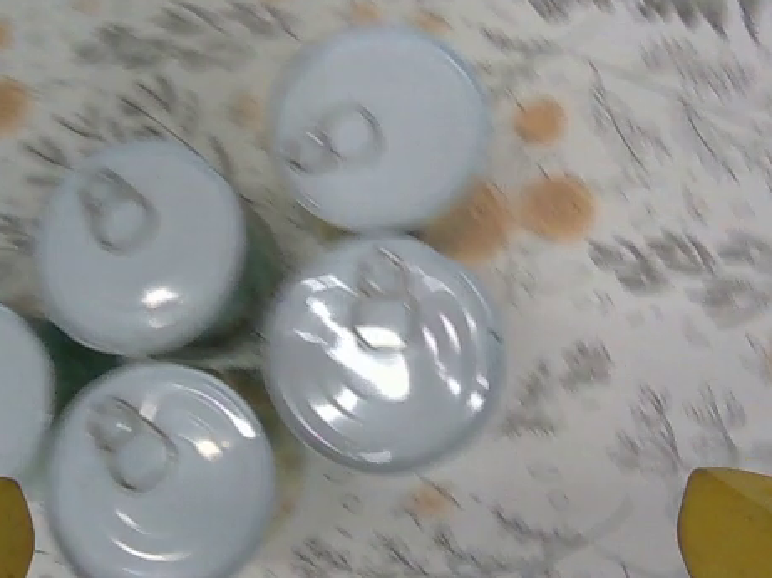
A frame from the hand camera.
**Question:** Pushing the white pull-tab lid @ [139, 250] leftward: does that bring it nearer the image centre?
**Answer:** No

**Question:** Which vertical rule-of-thirds line is the white pull-tab lid farther from: left or right?
**Answer:** Right

